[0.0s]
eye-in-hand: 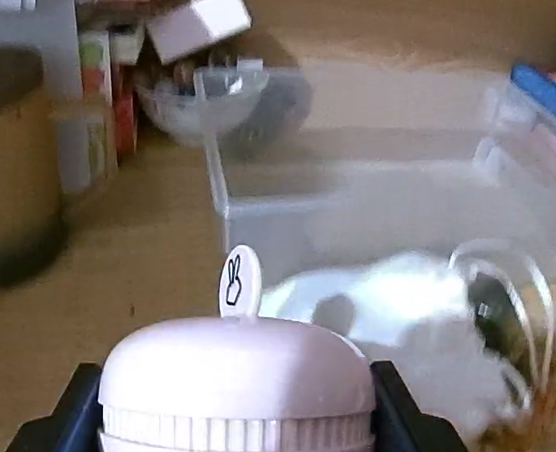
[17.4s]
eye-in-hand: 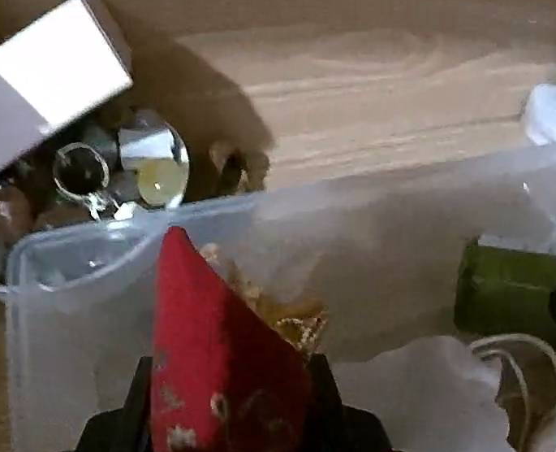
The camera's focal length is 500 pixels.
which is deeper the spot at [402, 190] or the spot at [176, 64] The spot at [176, 64]
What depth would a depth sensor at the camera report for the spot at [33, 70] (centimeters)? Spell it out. Thirteen centimetres
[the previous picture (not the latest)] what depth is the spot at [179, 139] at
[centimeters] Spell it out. Thirty-seven centimetres
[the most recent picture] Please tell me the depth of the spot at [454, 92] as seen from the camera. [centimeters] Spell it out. Twenty-nine centimetres
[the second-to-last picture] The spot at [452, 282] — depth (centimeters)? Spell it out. Seventeen centimetres
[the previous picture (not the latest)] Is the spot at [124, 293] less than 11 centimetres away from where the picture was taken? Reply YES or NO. NO
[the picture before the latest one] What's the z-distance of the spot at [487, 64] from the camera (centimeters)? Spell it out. Forty-eight centimetres
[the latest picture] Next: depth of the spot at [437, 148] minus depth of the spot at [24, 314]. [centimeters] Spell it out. Twenty centimetres
